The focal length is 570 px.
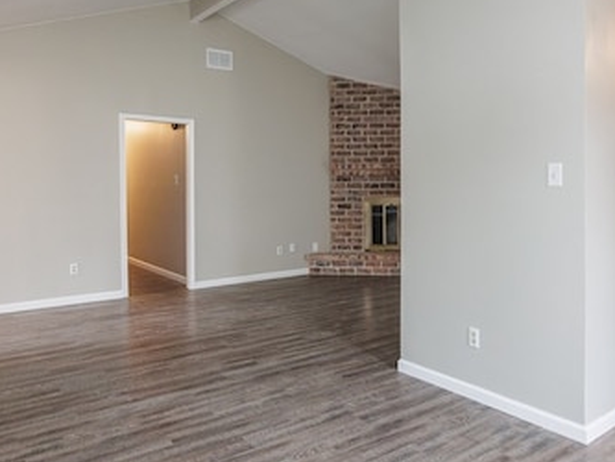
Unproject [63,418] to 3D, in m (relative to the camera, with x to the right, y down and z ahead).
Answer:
(-1.27, 0.98, 3.23)

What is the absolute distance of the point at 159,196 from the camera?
7.85m

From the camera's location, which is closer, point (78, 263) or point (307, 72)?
point (78, 263)

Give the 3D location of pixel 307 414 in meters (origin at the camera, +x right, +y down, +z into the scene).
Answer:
(0.02, 0.97, 3.10)

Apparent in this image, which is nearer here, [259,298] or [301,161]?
[259,298]

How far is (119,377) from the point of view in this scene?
3.82 m

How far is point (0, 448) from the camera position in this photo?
2922 mm

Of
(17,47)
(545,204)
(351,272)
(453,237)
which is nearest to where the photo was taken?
(545,204)

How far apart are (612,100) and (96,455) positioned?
298 cm

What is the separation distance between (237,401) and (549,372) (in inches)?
67.3

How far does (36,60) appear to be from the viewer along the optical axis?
18.7 feet

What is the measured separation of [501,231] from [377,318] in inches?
93.0

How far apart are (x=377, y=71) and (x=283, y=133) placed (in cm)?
146

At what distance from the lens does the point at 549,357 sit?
2.76m

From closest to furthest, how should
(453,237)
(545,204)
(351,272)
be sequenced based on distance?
(545,204) < (453,237) < (351,272)

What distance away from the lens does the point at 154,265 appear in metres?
8.13

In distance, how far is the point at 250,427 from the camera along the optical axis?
2.98 metres

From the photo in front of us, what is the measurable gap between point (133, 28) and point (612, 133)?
16.9 ft

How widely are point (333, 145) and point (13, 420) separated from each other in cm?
533

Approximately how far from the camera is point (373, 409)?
3123 mm

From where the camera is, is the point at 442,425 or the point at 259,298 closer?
the point at 442,425

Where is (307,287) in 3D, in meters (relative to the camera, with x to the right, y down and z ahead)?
(0.03, 0.64, 6.70)

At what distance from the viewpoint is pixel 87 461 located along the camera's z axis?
274 centimetres
